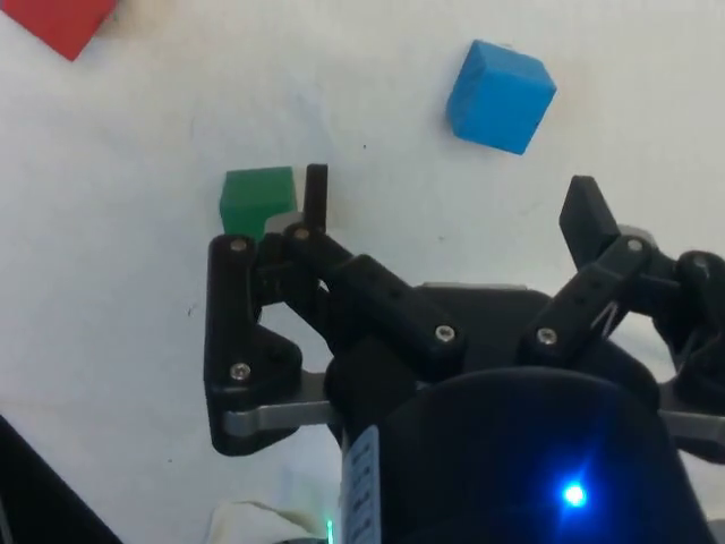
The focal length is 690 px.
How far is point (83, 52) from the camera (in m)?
0.46
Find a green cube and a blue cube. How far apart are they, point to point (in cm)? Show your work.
Green cube: at (255, 195), depth: about 48.7 cm
Blue cube: at (504, 90), depth: about 43.1 cm
Offset in the image plane: about 17.4 cm
Depth offset = 48.7 - 43.1 = 5.6 cm
Straight-line distance = sqrt(offset in the image plane^2 + depth offset^2) = sqrt(17.4^2 + 5.6^2) = 18.3 cm
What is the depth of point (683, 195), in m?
0.54
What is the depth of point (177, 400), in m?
0.67
